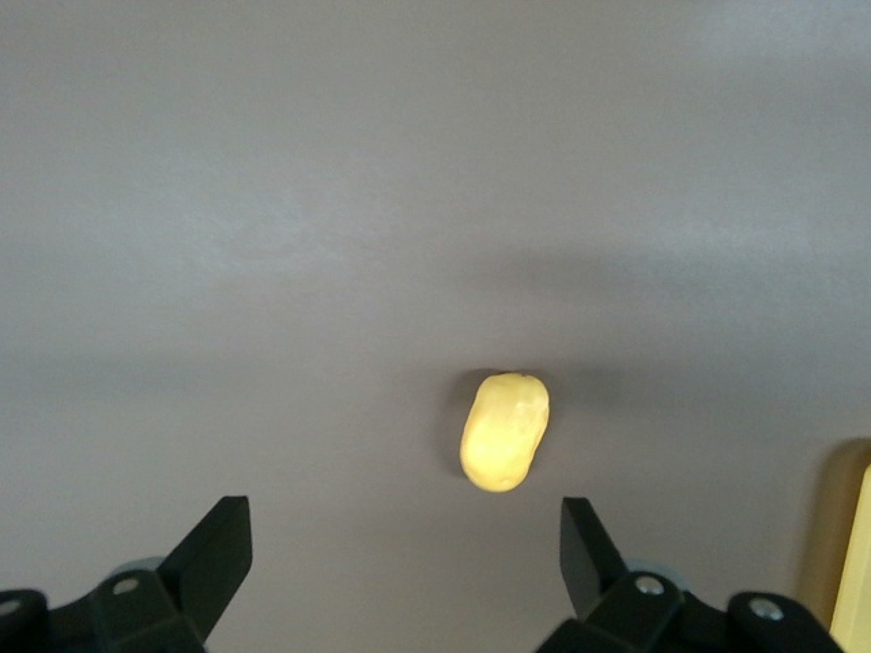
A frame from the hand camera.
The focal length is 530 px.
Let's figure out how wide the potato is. about 5.6 cm
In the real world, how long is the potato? about 9.1 cm
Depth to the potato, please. about 37.2 cm
